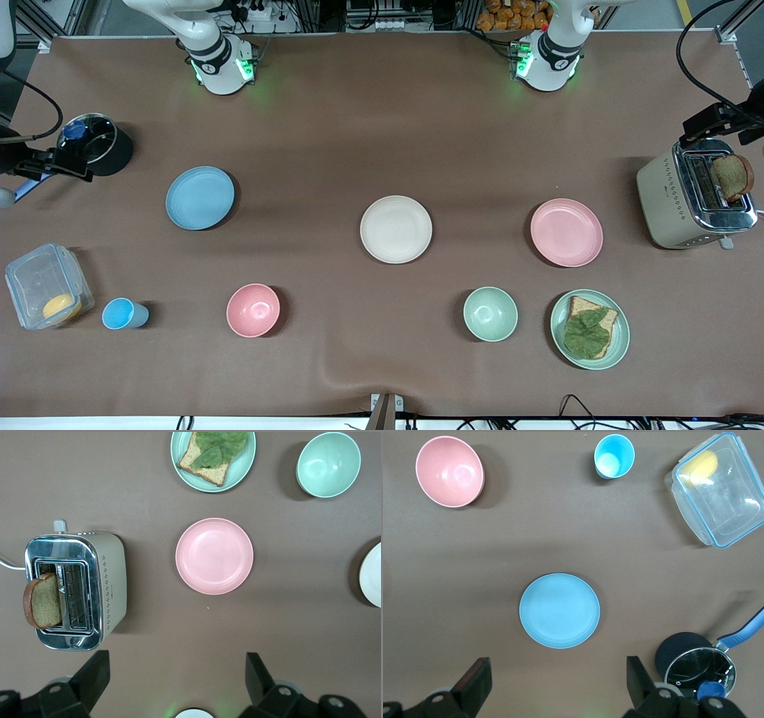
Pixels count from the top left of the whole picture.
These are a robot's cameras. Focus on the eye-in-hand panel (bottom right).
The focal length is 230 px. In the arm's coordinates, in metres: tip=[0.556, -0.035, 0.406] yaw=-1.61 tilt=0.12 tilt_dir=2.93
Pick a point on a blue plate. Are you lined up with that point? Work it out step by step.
Blue plate: pixel (559, 610)
Spot straight below the gripper: (572, 561)
Error right in the picture: about -0.034 m
Error up in the picture: about -0.125 m
Picture right, in the arm's axes = (cos(yaw), sin(yaw)) = (cos(-1.61), sin(-1.61)) = (-0.039, -0.999)
Picture up, in the arm's axes = (-sin(yaw), cos(yaw)) = (0.999, -0.039)
Move = error right * picture right + error up * picture up = -0.034 * (-0.039, -0.999) + (-0.125) * (0.999, -0.039) = (-0.124, 0.039) m
New position = tip + move = (0.556, -0.035) + (-0.124, 0.039) = (0.432, 0.004) m
Length of the move = sqrt((-0.124)^2 + 0.039^2) = 0.130 m
Lined up (within 0.02 m)? 0.130 >= 0.02, so no
